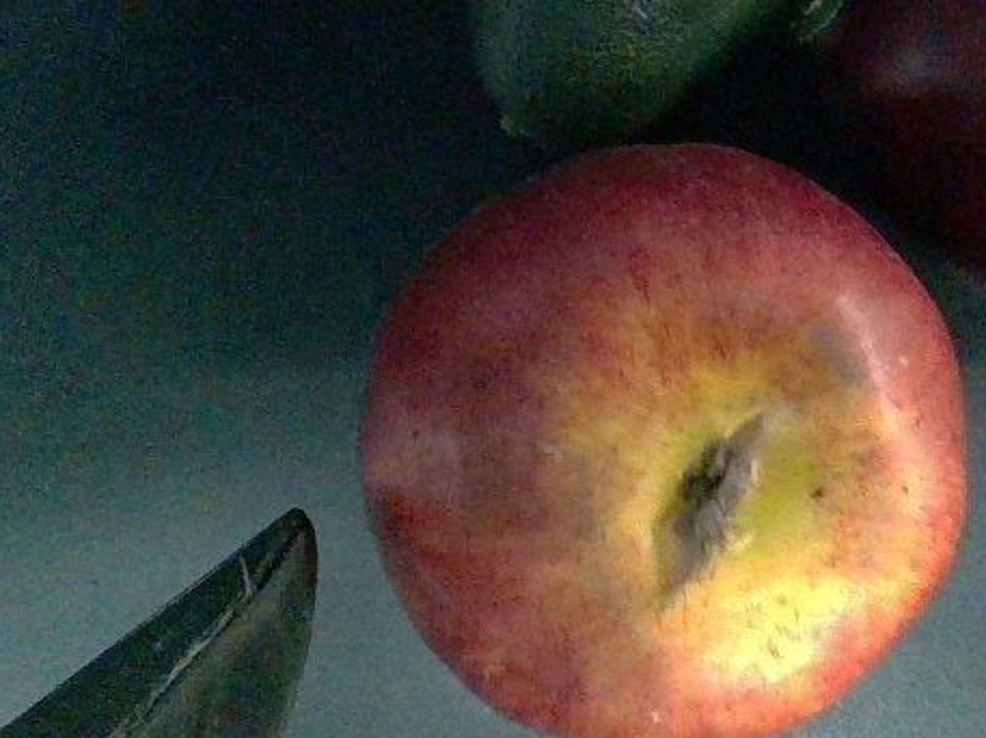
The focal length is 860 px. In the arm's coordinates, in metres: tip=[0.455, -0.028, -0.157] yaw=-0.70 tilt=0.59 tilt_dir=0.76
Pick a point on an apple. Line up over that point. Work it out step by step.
Apple: pixel (663, 443)
Going straight down, the gripper lands at: (665, 548)
Error right in the picture ≈ -0.003 m
Error up in the picture ≈ 0.013 m
Picture right, in the arm's axes = (cos(yaw), sin(yaw)) = (cos(-0.70), sin(-0.70)) = (0.765, -0.644)
Picture up, in the arm's axes = (-sin(yaw), cos(yaw)) = (0.644, 0.765)
Move = error right * picture right + error up * picture up = -0.003 * (0.765, -0.644) + 0.013 * (0.644, 0.765) = (0.006, 0.012) m
Target = tip + move = (0.455, -0.028) + (0.006, 0.012) = (0.461, -0.016) m
Length of the move = sqrt(0.006^2 + 0.012^2) = 0.013 m
Lined up before the move (within 0.02 m)? 0.013 < 0.02, so yes
